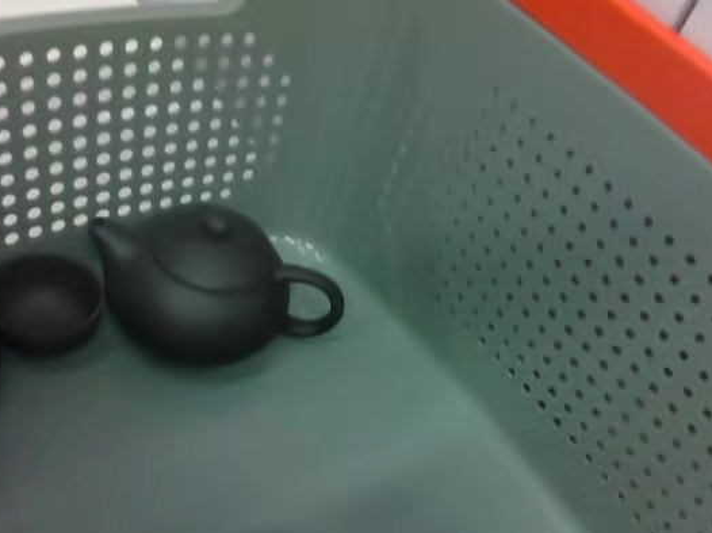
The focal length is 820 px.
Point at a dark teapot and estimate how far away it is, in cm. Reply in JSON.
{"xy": [199, 283], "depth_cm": 34.6}
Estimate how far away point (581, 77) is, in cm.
30.5
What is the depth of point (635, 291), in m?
0.32
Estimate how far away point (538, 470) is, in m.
0.39
